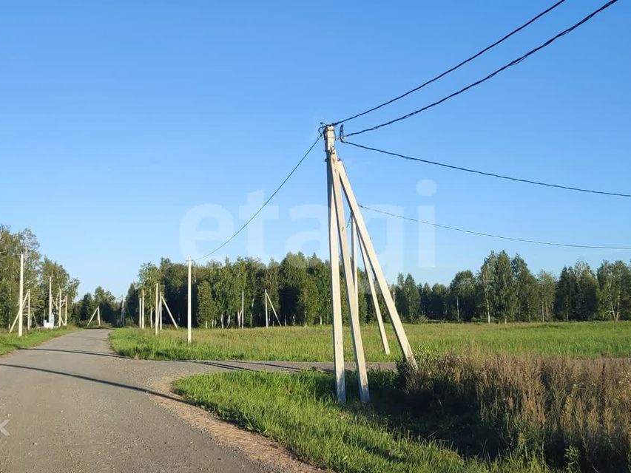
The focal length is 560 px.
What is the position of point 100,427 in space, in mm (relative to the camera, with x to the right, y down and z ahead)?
(-3388, 3020, 8876)

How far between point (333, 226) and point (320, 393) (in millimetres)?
4020

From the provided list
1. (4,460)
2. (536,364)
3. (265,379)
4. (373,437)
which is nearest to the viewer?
(4,460)

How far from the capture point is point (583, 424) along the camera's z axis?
7728mm

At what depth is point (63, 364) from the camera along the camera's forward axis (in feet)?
66.4

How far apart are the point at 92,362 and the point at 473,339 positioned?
21051 mm

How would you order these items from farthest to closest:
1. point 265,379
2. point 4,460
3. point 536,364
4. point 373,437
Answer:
point 265,379
point 536,364
point 373,437
point 4,460

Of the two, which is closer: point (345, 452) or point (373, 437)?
point (345, 452)

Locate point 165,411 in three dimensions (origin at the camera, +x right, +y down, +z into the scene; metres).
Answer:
(-2.81, 3.28, 10.55)

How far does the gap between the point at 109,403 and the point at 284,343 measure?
2135 centimetres

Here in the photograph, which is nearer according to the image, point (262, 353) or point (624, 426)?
point (624, 426)

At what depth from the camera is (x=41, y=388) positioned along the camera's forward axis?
13.6m

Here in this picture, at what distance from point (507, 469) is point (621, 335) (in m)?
37.6

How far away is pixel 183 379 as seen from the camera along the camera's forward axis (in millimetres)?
15062

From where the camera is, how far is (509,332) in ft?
150

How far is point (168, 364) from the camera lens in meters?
20.3

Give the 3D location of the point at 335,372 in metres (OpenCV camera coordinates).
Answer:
(0.43, 2.96, 12.30)

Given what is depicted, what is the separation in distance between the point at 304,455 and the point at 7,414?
6.26 meters

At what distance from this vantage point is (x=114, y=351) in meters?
28.4

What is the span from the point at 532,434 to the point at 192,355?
60.6 ft

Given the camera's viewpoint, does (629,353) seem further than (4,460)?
Yes

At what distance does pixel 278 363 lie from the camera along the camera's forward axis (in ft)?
67.0

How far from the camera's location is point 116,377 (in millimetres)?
16342
